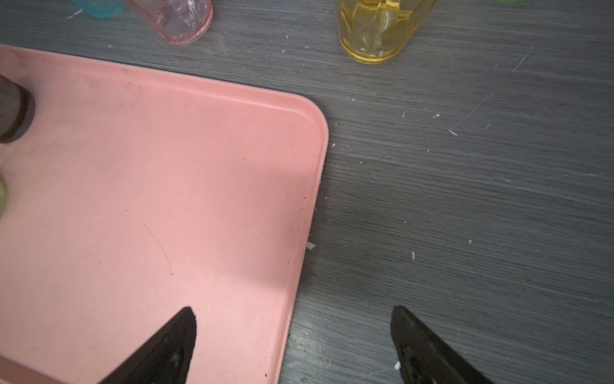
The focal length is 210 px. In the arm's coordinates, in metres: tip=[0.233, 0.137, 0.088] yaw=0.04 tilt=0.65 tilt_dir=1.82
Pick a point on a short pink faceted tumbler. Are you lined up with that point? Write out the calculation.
Short pink faceted tumbler: at (180, 19)
Where the gripper would land if lowered straight down: (308, 278)
Offset right in the picture ≈ -0.107 m
Offset up in the picture ≈ 0.206 m
Picture right, in the arm's axes = (cos(yaw), sin(yaw)) = (cos(0.04), sin(0.04)) = (0.999, 0.040)
Picture up, in the arm's axes = (-sin(yaw), cos(yaw)) = (-0.040, 0.999)
Move = offset right * picture right + offset up * picture up = -0.107 * (0.999, 0.040) + 0.206 * (-0.040, 0.999) = (-0.115, 0.202) m
New position = tip + move = (0.233, 0.137) + (-0.115, 0.202) = (0.118, 0.339) m
Length of the move = sqrt((-0.115)^2 + 0.202^2) = 0.232 m
Lined up (within 0.02 m)? 0.232 >= 0.02, so no
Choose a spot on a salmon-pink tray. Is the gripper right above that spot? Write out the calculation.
Salmon-pink tray: at (161, 172)
Where the gripper would land if lowered straight down: (308, 278)
Offset right in the picture ≈ -0.132 m
Offset up in the picture ≈ 0.084 m
Picture right, in the arm's axes = (cos(yaw), sin(yaw)) = (cos(0.04), sin(0.04)) = (0.999, 0.040)
Picture up, in the arm's axes = (-sin(yaw), cos(yaw)) = (-0.040, 0.999)
Move = offset right * picture right + offset up * picture up = -0.132 * (0.999, 0.040) + 0.084 * (-0.040, 0.999) = (-0.135, 0.079) m
New position = tip + move = (0.233, 0.137) + (-0.135, 0.079) = (0.098, 0.216) m
Length of the move = sqrt((-0.135)^2 + 0.079^2) = 0.156 m
Lined up (within 0.02 m)? 0.156 >= 0.02, so no
